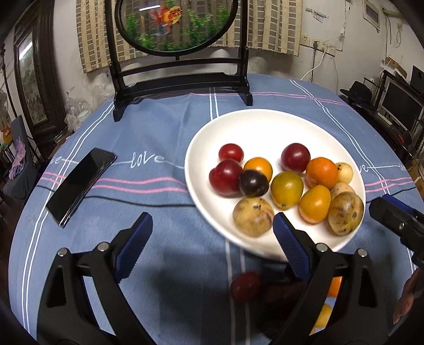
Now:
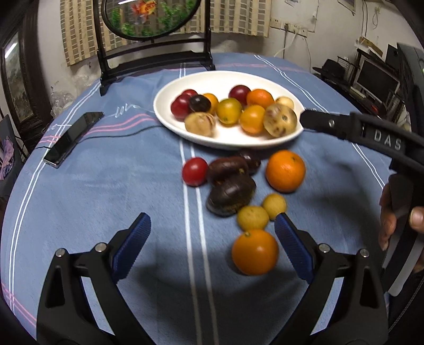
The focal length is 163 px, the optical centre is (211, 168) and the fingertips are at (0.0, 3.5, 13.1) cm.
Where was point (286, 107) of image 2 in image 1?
[357, 199]
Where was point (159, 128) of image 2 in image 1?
[194, 210]
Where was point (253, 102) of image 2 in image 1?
[316, 179]
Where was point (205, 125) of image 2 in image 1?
[263, 228]
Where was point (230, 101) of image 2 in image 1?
[289, 177]
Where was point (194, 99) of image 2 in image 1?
[249, 180]
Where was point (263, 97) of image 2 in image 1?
[328, 173]
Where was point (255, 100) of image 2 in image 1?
[318, 176]
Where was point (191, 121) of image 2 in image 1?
[245, 219]
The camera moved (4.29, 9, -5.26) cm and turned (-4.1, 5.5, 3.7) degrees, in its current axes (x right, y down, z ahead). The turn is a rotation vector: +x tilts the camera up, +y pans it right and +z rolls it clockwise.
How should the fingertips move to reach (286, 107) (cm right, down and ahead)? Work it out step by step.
Same point in image 1: (357, 199)
Lens distortion: too large to triangulate
Depth by eye ≈ 17.9 cm
Right of the camera ≈ 9.3 cm
Down from the camera ≈ -7.6 cm
Offset = (right, down, depth) - fingertips = (9.3, -7.6, 17.9) - (0.0, 3.5, 13.1) = (9.3, -11.1, 4.8) cm
Between the fingers? no
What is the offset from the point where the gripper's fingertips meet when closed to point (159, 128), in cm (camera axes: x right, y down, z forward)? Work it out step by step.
Same point in image 1: (194, 210)
Lens distortion: small
Corrected for the turn = (194, 210) rotated by (4.1, -5.5, -3.7) degrees = (181, 200)
Parallax in y = 200 - 128 = 72 px
Pixels from centre = 200 - 168 = 32 px
Depth = (focal length × move down - pixels from centre × move ahead) / parallax = (163 × 9 - 32 × (-5.26)) / 72 = (1467 - (-168.32)) / 72 = 1635.32 / 72 = 22.7 cm
Right of the camera ≈ -7.8 cm
Down from the camera ≈ -5.8 cm
Offset = (right, down, depth) - fingertips = (-7.8, -5.8, 22.7) - (0.0, 3.5, 13.1) = (-7.8, -9.3, 9.6) cm
Between the fingers? no
